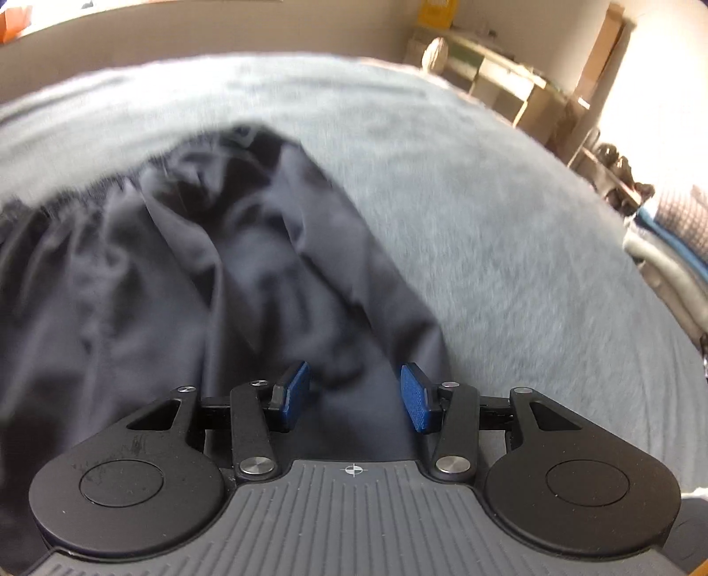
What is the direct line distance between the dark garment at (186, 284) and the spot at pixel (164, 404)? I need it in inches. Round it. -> 4
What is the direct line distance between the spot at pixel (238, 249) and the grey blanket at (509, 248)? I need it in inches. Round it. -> 11
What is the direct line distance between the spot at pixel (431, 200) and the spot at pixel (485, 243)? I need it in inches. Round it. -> 3
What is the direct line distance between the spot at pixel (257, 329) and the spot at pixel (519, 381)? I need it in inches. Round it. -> 7
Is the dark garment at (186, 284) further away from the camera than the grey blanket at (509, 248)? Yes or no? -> No
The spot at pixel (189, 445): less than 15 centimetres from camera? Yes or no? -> Yes
